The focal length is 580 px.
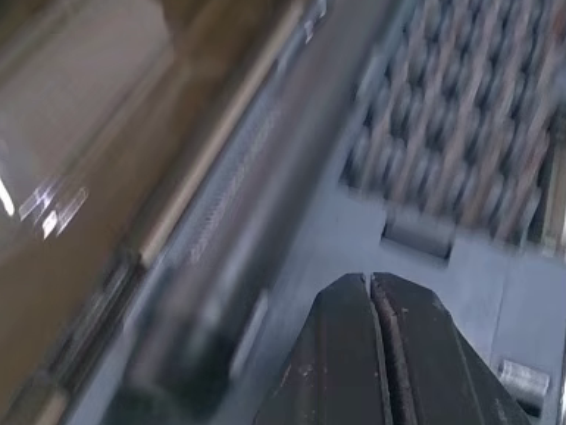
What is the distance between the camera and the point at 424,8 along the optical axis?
6.21 inches

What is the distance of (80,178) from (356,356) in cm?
9.1

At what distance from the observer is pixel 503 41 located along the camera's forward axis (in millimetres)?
153

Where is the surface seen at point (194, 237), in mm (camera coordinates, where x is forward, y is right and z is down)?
(103, -15, 5)

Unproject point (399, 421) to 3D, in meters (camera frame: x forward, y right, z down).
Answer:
(0.058, 0.012, 0.022)

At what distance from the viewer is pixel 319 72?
13.2cm

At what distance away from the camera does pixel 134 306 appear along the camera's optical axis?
97mm

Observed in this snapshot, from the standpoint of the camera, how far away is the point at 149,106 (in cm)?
15.0

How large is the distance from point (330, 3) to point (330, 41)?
17 millimetres

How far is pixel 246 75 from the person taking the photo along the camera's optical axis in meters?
0.16

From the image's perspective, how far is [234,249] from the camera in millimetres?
100

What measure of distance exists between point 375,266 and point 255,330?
0.03m

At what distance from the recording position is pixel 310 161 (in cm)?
11.7

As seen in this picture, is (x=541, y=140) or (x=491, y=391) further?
(x=541, y=140)

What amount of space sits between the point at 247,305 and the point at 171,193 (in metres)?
0.05

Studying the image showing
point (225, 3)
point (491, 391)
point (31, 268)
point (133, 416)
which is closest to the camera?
point (491, 391)

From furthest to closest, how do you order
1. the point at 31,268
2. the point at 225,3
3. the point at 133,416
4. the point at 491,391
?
the point at 225,3
the point at 31,268
the point at 133,416
the point at 491,391

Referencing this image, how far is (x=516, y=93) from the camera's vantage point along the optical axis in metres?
0.14

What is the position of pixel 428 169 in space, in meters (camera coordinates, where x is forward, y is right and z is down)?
(0.123, 0.031, -0.009)

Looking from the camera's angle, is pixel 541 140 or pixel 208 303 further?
pixel 541 140

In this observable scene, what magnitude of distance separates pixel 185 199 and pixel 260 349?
0.05m

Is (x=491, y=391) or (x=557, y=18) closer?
(x=491, y=391)

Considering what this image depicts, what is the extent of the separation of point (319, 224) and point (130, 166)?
0.05m
